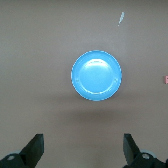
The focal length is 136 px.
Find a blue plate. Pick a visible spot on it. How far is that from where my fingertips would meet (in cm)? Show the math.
Where the fingertips would meet: at (83, 136), depth ≈ 16.4 cm
Blue plate: at (96, 75), depth ≈ 54.8 cm
Ahead = object depth - fingertip depth = 54.8 - 16.4 = 38.4 cm
Right of the fingertips ≈ 2.6 cm
Down from the fingertips ≈ -10.2 cm
Total distance = √(ahead² + right² + down²) = √(38.4² + 2.6² + (-10.2)²) = 39.8 cm
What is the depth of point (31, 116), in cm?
58.0
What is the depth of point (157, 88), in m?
0.55
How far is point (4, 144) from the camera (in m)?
0.60
